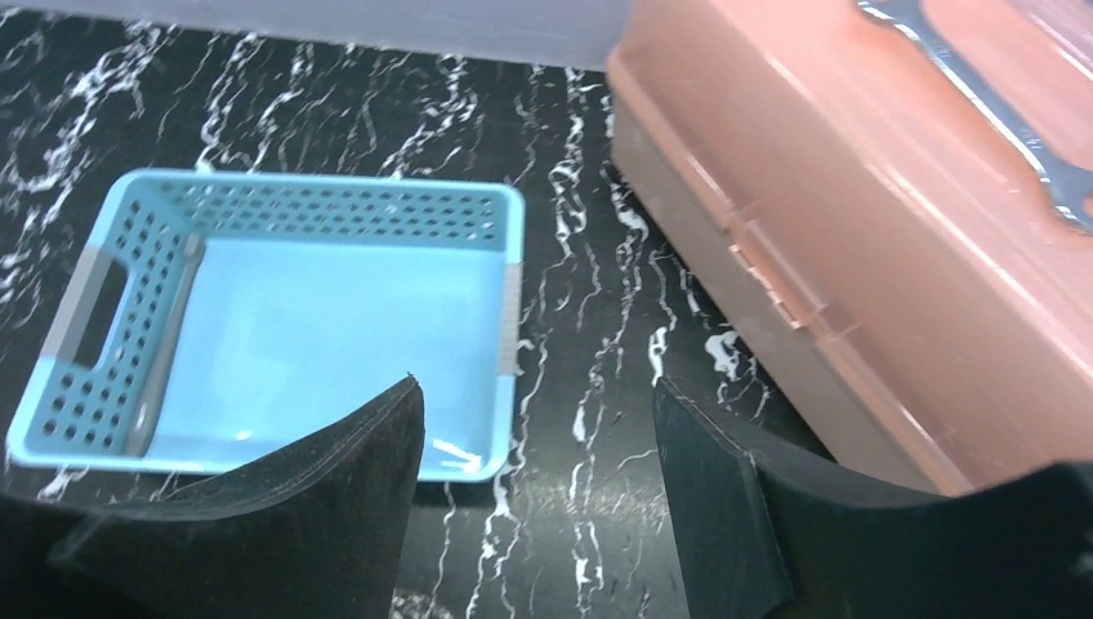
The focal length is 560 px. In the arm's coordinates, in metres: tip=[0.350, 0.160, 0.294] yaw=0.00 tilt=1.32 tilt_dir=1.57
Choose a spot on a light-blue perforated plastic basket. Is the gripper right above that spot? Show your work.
Light-blue perforated plastic basket: pixel (312, 286)
Going straight down, the gripper lands at: (534, 505)
Offset right in the picture ≈ -0.183 m
Offset up in the picture ≈ 0.171 m
Picture right, in the arm's axes = (cos(yaw), sin(yaw)) = (cos(0.00), sin(0.00)) = (1.000, 0.000)
Picture up, in the arm's axes = (-sin(yaw), cos(yaw)) = (0.000, 1.000)
Move = offset right × picture right + offset up × picture up = -0.183 × (1.000, 0.000) + 0.171 × (0.000, 1.000) = (-0.183, 0.171) m
Goal = tip + move = (0.350, 0.160) + (-0.183, 0.171) = (0.167, 0.331) m
Length of the move = √((-0.183)² + 0.171²) = 0.250 m
Lined up (within 0.02 m)? 0.250 ≥ 0.02, so no
